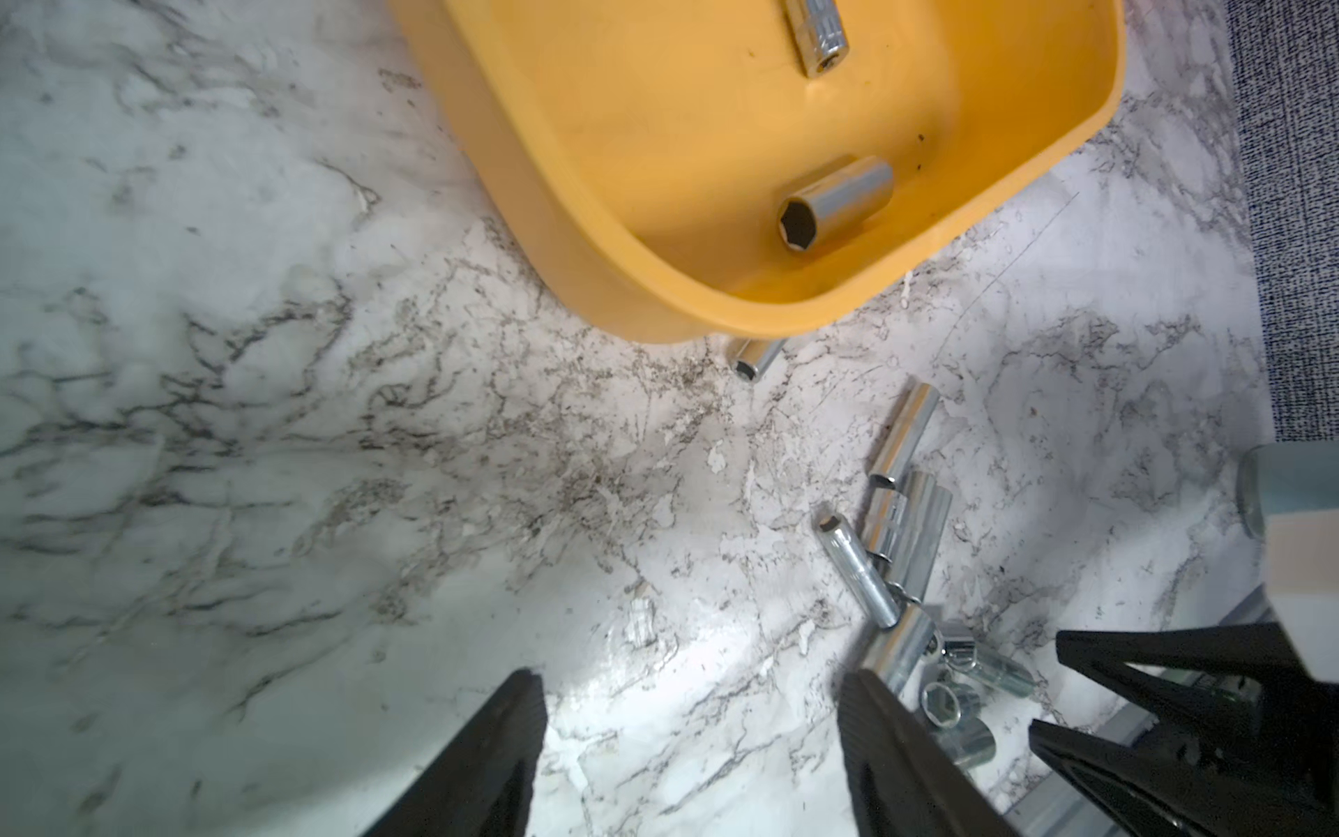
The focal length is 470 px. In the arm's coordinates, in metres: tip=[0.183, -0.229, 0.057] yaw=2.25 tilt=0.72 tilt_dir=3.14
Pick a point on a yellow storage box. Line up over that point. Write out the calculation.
Yellow storage box: pixel (581, 238)
Where the gripper would land: (604, 622)
Offset right in the picture ≈ -0.025 m
Offset up in the picture ≈ 0.078 m
Picture right, in the arm's axes = (cos(yaw), sin(yaw)) = (cos(2.25), sin(2.25)) = (-0.628, 0.778)
Picture up, in the arm's axes = (-sin(yaw), cos(yaw)) = (-0.778, -0.628)
Move = offset right · picture right + offset up · picture up = -0.025 · (-0.628, 0.778) + 0.078 · (-0.778, -0.628) = (-0.045, -0.068) m
New position = tip + move = (0.183, -0.229) + (-0.045, -0.068) = (0.138, -0.297) m
Length of the move = √((-0.045)² + (-0.068)²) = 0.082 m
Lined up before the move (within 0.02 m)? 0.082 ≥ 0.02, so no
